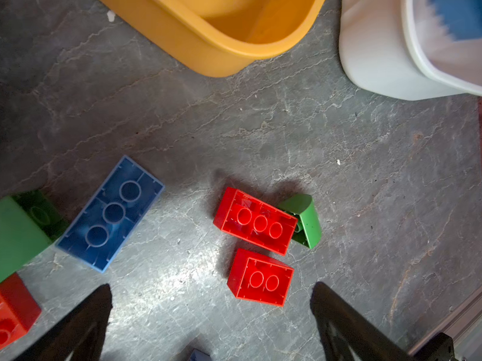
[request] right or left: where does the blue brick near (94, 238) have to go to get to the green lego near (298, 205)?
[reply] Right.
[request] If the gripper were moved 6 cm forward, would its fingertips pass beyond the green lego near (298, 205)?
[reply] No.
